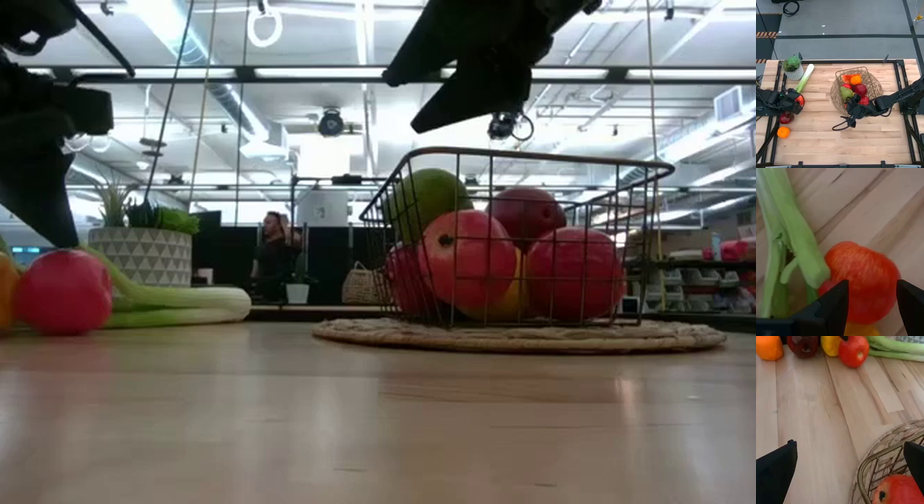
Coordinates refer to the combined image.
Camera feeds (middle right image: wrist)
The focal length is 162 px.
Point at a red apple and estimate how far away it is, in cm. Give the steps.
Pixel: (861, 288)
Endpoints: (852, 322), (866, 247)
Span in pixels = √((866 - 852)² + (322 - 247)²) = 76 px
Physical span ≈ 6.2 cm
Distance from the camera = focal length × physical span / span in pixels = 162 × 6.2 / 76 = 13.2 cm
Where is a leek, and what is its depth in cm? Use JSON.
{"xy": [785, 233], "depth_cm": 15.2}
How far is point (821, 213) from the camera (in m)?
0.198
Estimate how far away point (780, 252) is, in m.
0.151
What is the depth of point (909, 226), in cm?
19.0
